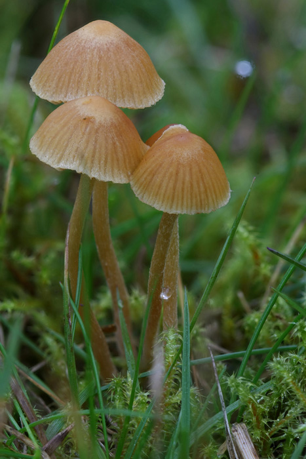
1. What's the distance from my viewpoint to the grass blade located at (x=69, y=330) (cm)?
9.4 cm
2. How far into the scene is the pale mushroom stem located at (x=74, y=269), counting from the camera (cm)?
10.7 cm
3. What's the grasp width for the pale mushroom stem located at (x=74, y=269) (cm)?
0.2 cm
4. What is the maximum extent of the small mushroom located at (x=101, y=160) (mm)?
40 mm
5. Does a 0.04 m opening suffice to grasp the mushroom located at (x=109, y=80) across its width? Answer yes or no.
yes
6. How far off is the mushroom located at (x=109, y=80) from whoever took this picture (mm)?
96 mm
